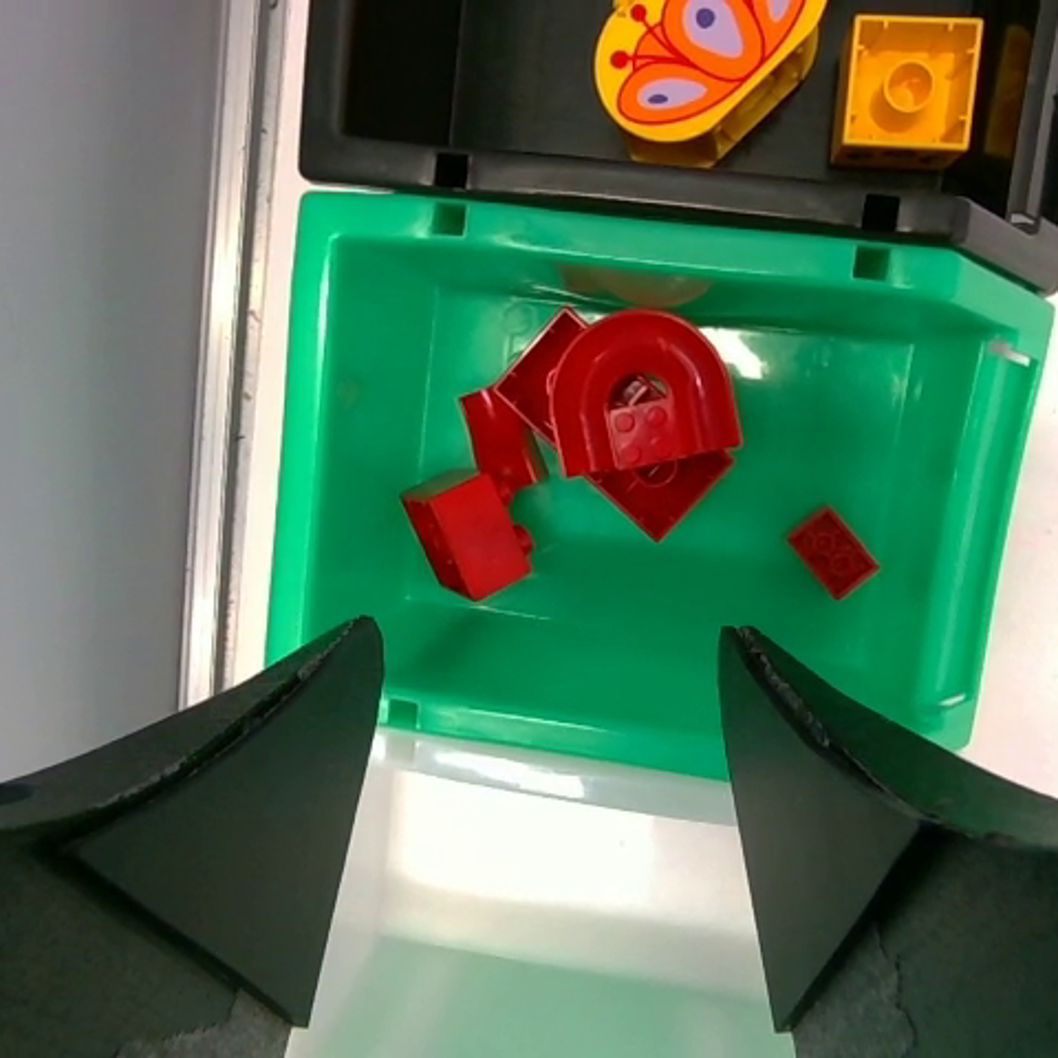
Hey, how wide's the red lego at pixel column 836, row 556, in mm? Leave out the unit.
Answer:
16
Next: overall length of the red lego at pixel column 836, row 556. Measure in mm. Leave out the unit.
Answer:
24
